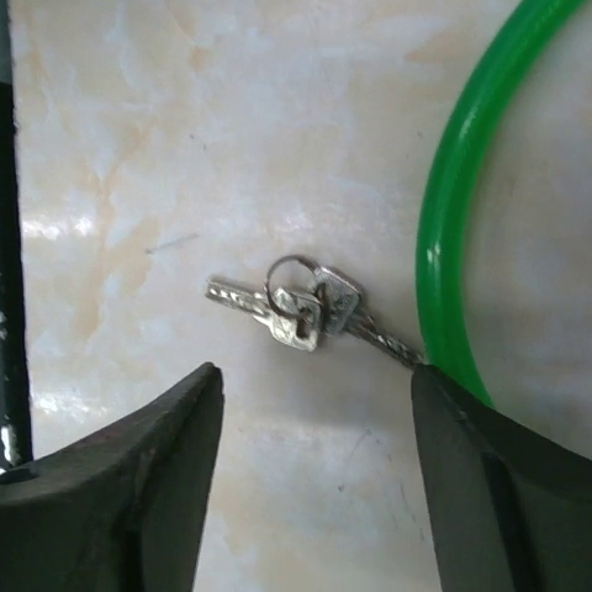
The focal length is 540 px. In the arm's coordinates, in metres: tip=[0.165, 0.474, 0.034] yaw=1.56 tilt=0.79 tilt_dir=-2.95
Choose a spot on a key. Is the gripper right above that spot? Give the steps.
Key: pixel (297, 332)
Where the gripper would land: (334, 360)
Gap right in the picture ≈ -0.011 m
Gap up in the picture ≈ 0.008 m
Picture right, in the arm's axes = (cos(yaw), sin(yaw)) = (cos(1.56), sin(1.56)) = (0.011, 1.000)
Picture up, in the arm's axes = (-sin(yaw), cos(yaw)) = (-1.000, 0.011)
Move = gap right · picture right + gap up · picture up = -0.011 · (0.011, 1.000) + 0.008 · (-1.000, 0.011) = (-0.008, -0.011) m
Goal = tip + move = (0.165, 0.474) + (-0.008, -0.011) = (0.157, 0.463) m
Length of the move = √((-0.008)² + (-0.011)²) = 0.014 m
Lined up (within 0.02 m)? 0.014 < 0.02, so yes
